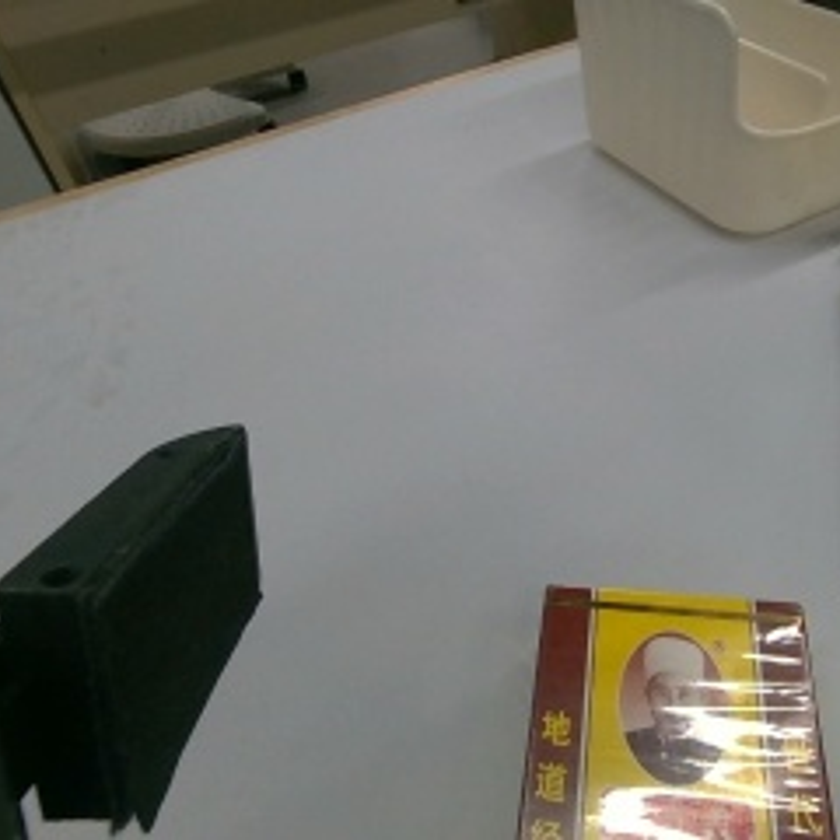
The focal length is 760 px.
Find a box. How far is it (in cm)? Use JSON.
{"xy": [673, 733], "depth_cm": 15.4}
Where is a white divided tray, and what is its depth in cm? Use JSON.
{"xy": [761, 99], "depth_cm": 30.7}
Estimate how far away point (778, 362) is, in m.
0.263
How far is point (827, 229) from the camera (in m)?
0.317
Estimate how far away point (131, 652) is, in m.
0.069
